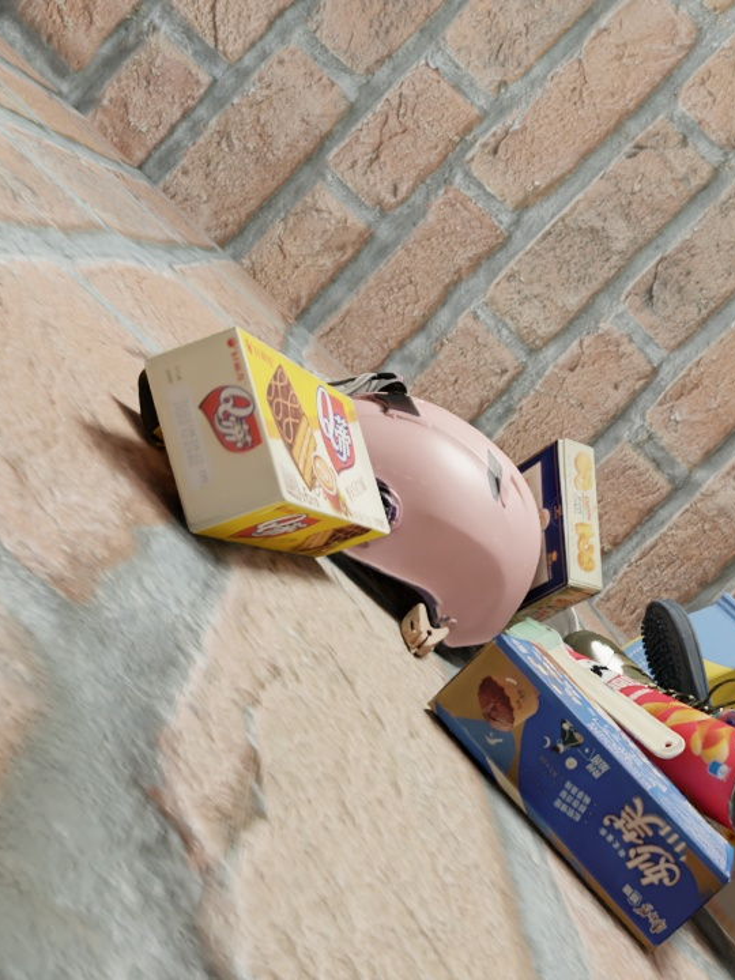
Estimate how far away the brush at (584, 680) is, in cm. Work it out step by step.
Edge pixels: (519, 623), (678, 755)
True span across the line of sight ≈ 16.1 cm
Apparent span = √((678 - 519)² + (755 - 623)²) = 207 px
Focal length ≈ 1250 px
Depth = focal length · true span / apparent span = 1250 · 16.1 / 207 = 97.2 cm
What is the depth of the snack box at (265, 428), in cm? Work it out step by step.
Edge pixels: (233, 328), (308, 556)
True span across the line of sight ≈ 15.5 cm
Apparent span = √((308 - 233)² + (556 - 328)²) = 240 px
Depth = focal length · true span / apparent span = 1250 · 15.5 / 240 = 80.7 cm
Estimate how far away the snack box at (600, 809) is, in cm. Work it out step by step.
Edge pixels: (469, 660), (701, 908)
True span across the line of sight ≈ 22.7 cm
Apparent span = √((701 - 469)² + (908 - 660)²) = 340 px
Depth = focal length · true span / apparent span = 1250 · 22.7 / 340 = 83.5 cm
